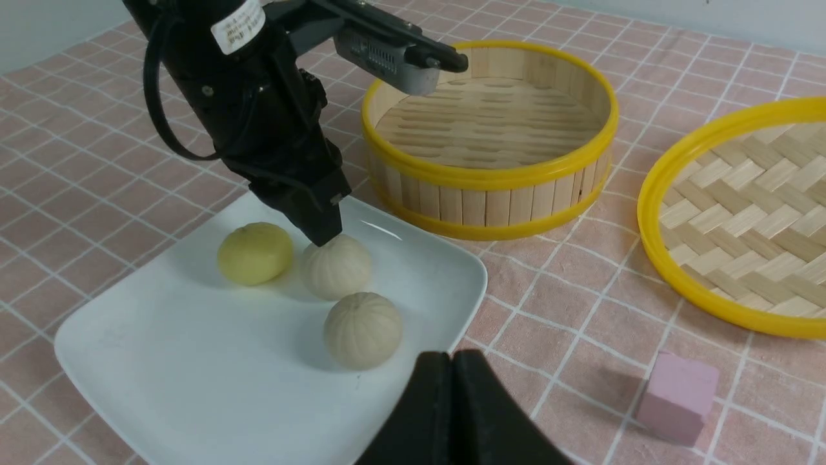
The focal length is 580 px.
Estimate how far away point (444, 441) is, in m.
0.083
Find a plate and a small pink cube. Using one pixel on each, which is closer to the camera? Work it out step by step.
Plate: pixel (199, 365), depth ≈ 40.4 cm
Small pink cube: pixel (678, 398), depth ≈ 32.7 cm
Comparison: 32.7 < 40.4
Closer: small pink cube
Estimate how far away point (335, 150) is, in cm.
36.4
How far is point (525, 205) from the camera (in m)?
0.457
